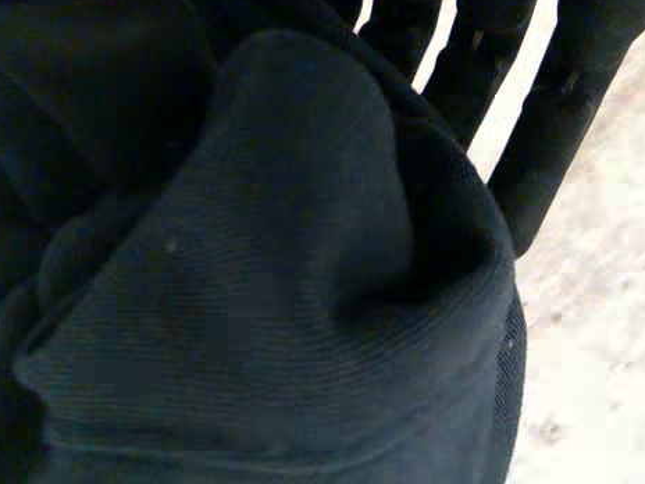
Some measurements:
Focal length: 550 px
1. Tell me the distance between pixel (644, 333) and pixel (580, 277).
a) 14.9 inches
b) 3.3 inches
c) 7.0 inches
b) 3.3 inches
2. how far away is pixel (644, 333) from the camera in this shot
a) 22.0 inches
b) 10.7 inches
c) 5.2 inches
a) 22.0 inches
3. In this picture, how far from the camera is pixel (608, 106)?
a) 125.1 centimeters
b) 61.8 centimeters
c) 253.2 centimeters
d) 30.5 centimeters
b) 61.8 centimeters
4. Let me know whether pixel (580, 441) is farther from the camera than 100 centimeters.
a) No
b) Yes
a) No
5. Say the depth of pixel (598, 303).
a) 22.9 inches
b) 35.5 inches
a) 22.9 inches
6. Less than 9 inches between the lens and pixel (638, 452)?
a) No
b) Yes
a) No
